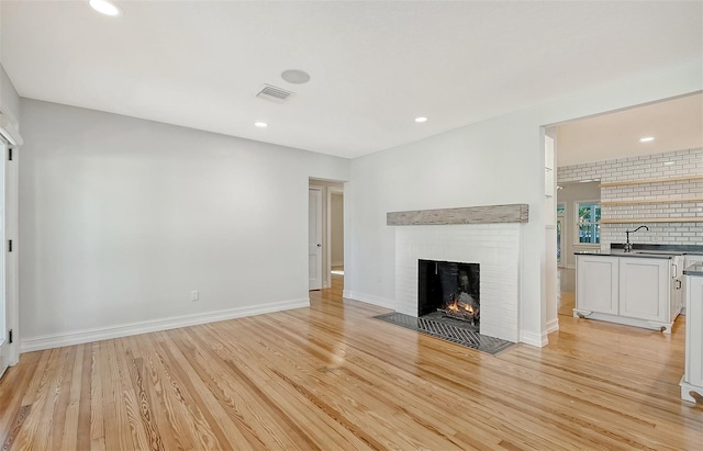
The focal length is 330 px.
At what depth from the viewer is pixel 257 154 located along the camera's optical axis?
16.1 feet

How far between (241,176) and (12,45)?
2.60 metres

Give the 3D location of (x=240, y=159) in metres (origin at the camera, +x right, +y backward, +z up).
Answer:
(-1.62, -4.75, 0.96)

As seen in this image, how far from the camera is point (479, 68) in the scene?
2672mm

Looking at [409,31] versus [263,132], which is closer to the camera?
[409,31]

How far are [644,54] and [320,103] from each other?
272cm

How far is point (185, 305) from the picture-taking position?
4258mm

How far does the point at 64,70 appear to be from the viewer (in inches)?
108

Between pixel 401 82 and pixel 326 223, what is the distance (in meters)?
4.46

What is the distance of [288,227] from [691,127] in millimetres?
5734

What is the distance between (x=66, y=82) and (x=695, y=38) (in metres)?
5.03

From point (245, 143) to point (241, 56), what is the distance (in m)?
2.42

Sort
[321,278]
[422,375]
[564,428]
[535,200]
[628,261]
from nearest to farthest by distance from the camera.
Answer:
[564,428]
[422,375]
[535,200]
[628,261]
[321,278]

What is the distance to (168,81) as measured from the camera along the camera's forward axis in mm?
2939

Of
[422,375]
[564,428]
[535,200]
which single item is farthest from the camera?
[535,200]

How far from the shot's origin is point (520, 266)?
3600 millimetres

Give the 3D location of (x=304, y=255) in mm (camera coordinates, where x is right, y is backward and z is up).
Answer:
(-776, -5422, -493)

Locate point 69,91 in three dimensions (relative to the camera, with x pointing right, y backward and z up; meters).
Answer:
(-2.73, -3.16, 1.30)

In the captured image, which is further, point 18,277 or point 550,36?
point 18,277

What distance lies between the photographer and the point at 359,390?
2512mm

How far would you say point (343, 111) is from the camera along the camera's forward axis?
12.0 ft

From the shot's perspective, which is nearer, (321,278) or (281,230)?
(281,230)

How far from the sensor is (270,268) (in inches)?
198
